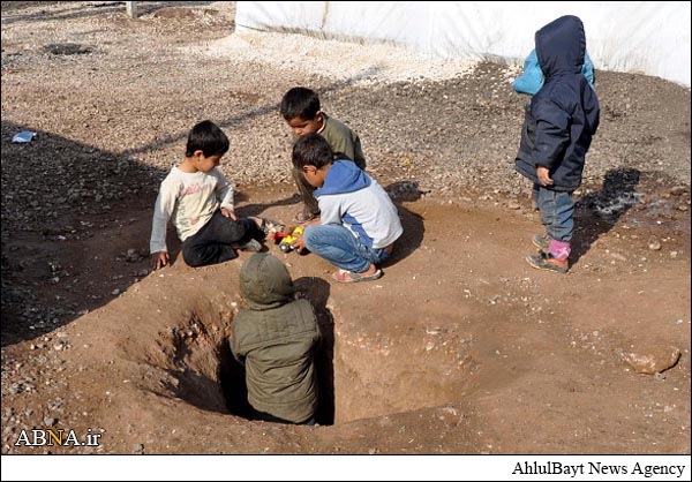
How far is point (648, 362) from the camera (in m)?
4.09
